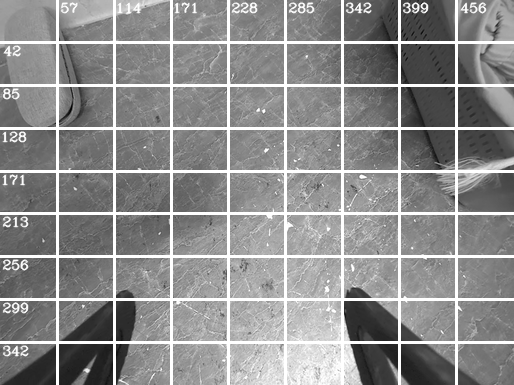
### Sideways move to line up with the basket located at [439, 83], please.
23.1 cm right.

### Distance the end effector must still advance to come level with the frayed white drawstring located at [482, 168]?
12.0 cm.

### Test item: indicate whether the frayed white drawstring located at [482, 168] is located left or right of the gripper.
Right.

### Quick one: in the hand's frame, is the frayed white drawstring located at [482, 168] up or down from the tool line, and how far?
0.9 cm up.

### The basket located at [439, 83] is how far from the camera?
24.7 cm.

